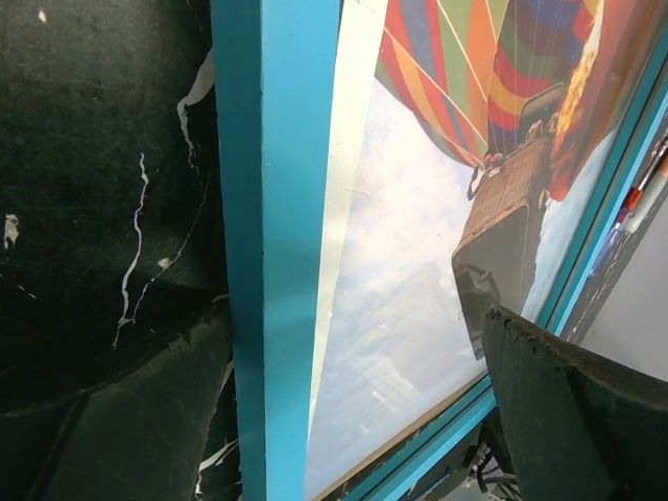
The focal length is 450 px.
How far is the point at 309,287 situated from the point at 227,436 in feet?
0.291

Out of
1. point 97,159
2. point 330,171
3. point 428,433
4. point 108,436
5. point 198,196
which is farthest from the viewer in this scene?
point 428,433

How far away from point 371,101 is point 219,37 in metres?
0.060

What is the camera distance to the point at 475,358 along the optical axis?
1.149 feet

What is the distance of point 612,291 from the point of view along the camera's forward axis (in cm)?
74.0

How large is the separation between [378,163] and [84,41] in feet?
0.316

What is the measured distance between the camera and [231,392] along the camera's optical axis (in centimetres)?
17.5

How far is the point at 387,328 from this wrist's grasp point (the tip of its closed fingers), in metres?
0.082

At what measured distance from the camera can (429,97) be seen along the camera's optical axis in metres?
0.163

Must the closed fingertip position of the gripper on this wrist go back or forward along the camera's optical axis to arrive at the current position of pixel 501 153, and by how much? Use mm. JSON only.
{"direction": "forward", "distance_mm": 72}

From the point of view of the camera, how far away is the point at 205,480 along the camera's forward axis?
19.1cm

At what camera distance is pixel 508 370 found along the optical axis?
0.385ft

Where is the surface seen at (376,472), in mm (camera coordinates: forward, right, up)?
(317, 30, -158)

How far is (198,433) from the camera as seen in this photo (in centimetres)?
12.2

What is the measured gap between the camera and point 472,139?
19.8cm

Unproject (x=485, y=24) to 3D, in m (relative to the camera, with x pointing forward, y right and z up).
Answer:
(0.164, 0.057, 0.084)

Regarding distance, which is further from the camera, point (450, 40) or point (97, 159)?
point (450, 40)

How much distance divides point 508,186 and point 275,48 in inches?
7.27

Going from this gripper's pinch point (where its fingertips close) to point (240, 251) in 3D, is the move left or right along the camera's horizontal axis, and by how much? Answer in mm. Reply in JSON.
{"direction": "left", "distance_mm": 32}

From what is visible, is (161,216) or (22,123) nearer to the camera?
(22,123)

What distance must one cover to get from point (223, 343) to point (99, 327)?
0.114 feet

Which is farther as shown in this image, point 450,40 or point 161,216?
point 450,40

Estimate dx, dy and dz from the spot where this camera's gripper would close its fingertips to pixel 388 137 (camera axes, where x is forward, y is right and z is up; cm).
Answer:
(1.0, 1.3, 5.9)

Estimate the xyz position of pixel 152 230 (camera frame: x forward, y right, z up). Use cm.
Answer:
(12.2, -4.8, 0.5)

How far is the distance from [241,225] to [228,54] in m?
0.042

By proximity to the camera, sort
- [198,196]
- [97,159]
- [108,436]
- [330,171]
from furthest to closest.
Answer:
[330,171] → [198,196] → [97,159] → [108,436]

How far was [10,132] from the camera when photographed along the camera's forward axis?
92mm
